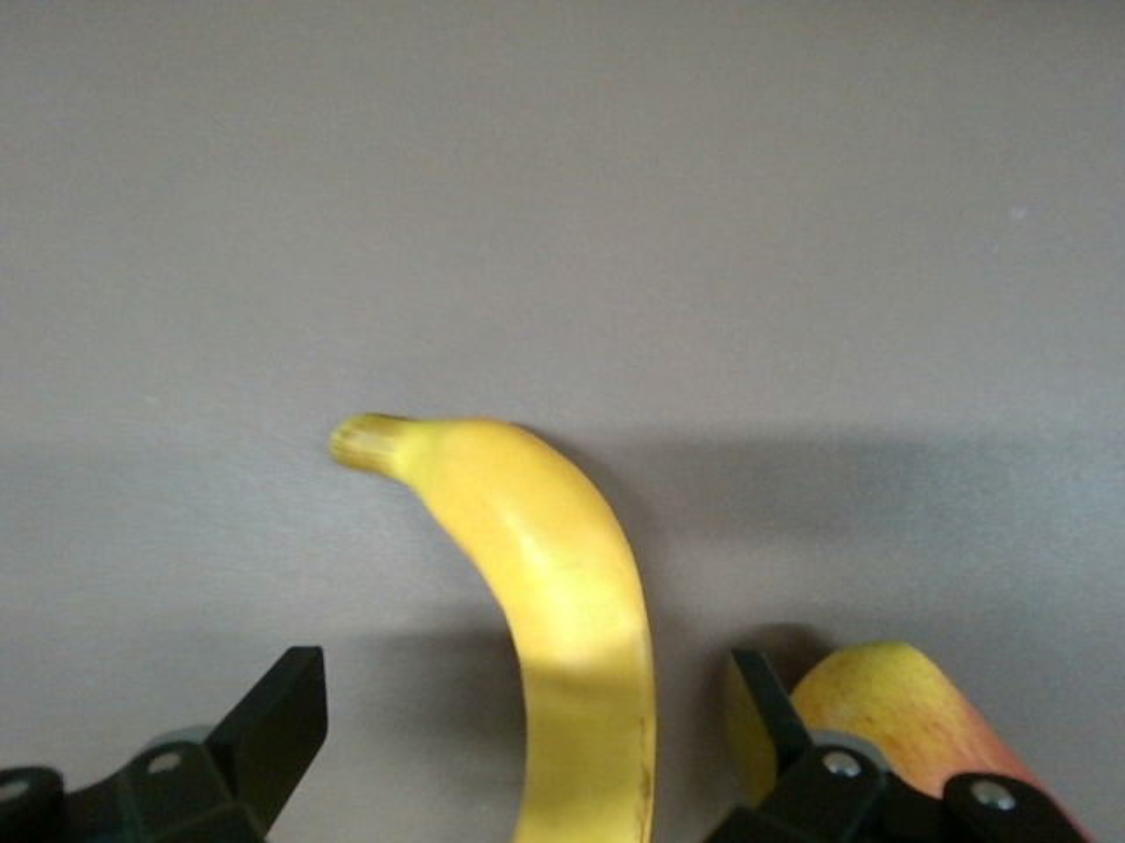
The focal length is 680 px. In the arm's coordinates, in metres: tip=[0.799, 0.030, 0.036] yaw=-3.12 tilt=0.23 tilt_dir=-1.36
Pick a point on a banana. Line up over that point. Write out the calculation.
Banana: pixel (547, 562)
Spot straight below the gripper: (525, 685)
Error right in the picture ≈ 0.006 m
Error up in the picture ≈ 0.029 m
Picture right, in the arm's axes = (cos(yaw), sin(yaw)) = (cos(-3.12), sin(-3.12)) = (-1.000, -0.022)
Picture up, in the arm's axes = (-sin(yaw), cos(yaw)) = (0.022, -1.000)
Move = error right × picture right + error up × picture up = 0.006 × (-1.000, -0.022) + 0.029 × (0.022, -1.000) = (-0.005, -0.029) m
Goal = tip + move = (0.799, 0.030) + (-0.005, -0.029) = (0.794, 0.001) m
Length of the move = √((-0.005)² + (-0.029)²) = 0.029 m
Already lined up (within 0.02 m)? 0.029 ≥ 0.02, so no
